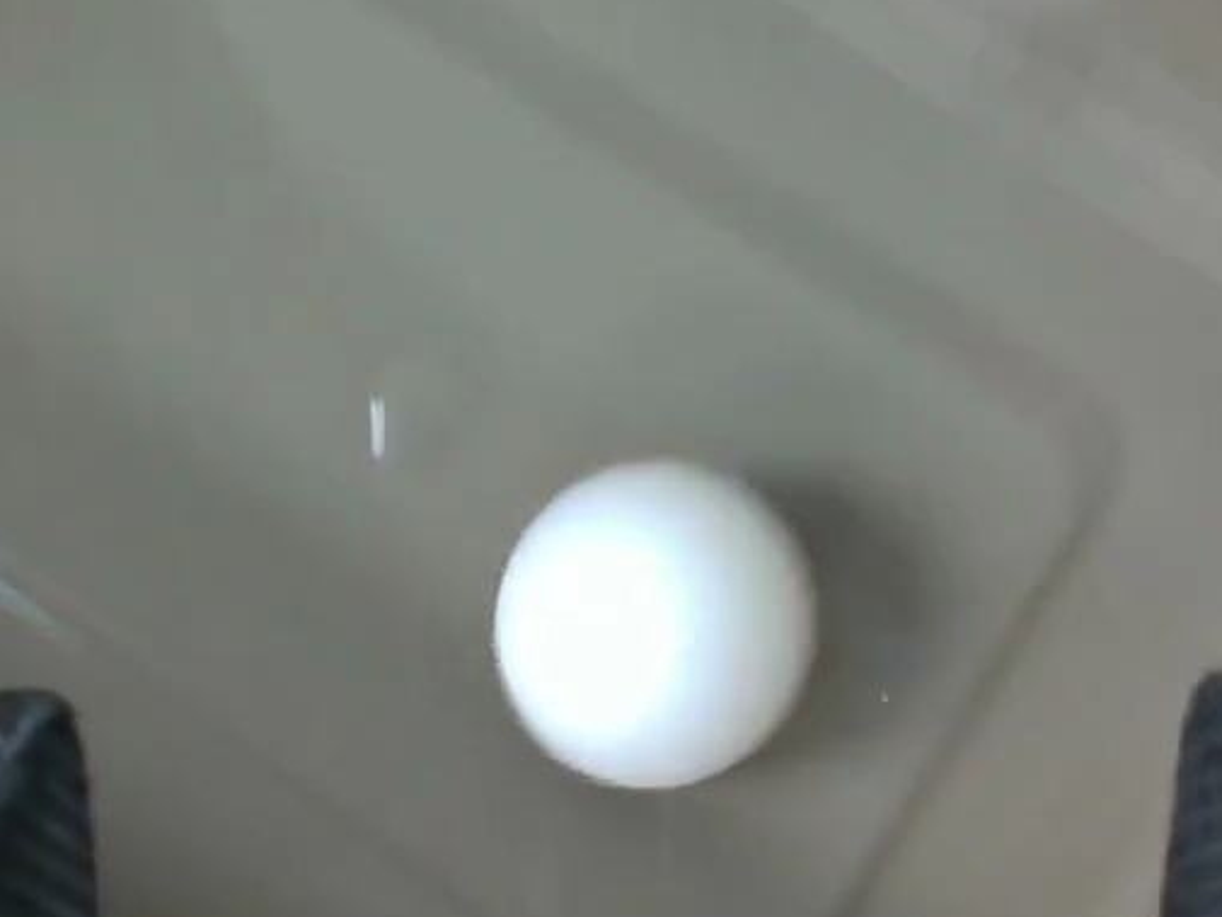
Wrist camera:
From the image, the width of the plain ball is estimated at 4cm.
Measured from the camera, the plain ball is 24cm away.
